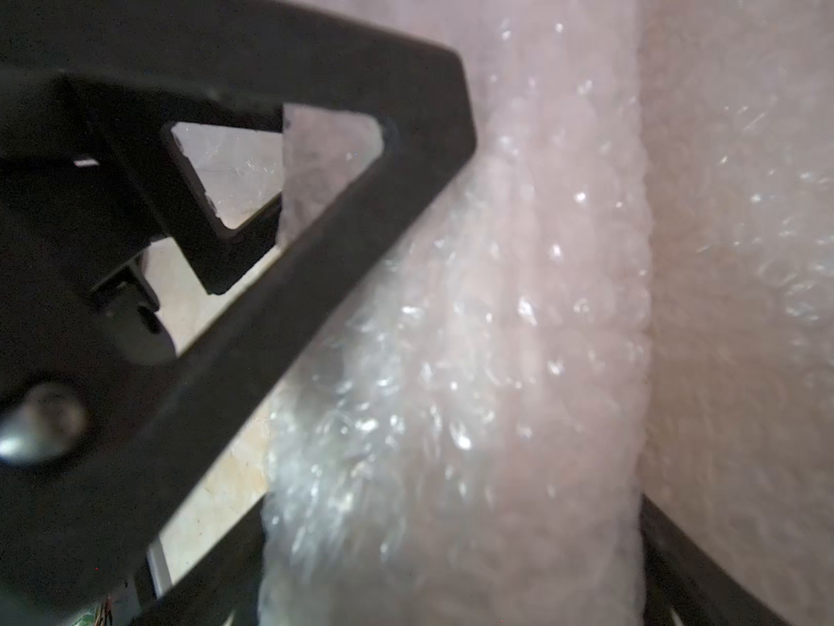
Prompt: With respect to the gripper, is the bubble wrap at column 794, row 98 located on the left or on the right?
Response: right

Prompt: For this image, determine the depth of the bubble wrap at column 794, row 98.
Response: approximately 9.7 cm

